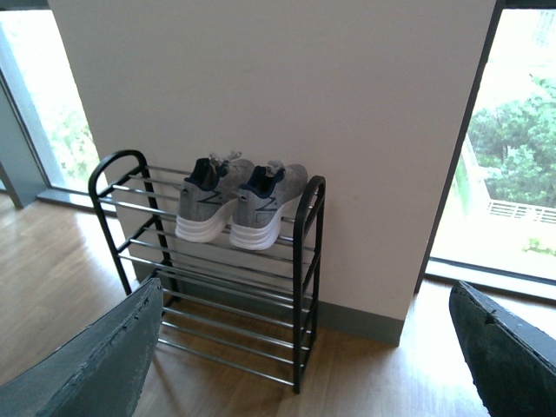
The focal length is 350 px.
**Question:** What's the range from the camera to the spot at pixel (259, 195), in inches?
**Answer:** around 21.7 in

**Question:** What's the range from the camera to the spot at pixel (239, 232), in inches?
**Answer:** around 22.9 in

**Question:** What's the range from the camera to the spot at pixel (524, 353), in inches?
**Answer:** around 2.9 in

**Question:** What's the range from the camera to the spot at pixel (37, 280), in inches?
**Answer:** around 47.8 in

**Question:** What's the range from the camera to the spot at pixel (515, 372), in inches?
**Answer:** around 3.0 in

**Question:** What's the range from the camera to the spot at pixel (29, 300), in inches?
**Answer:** around 45.0 in

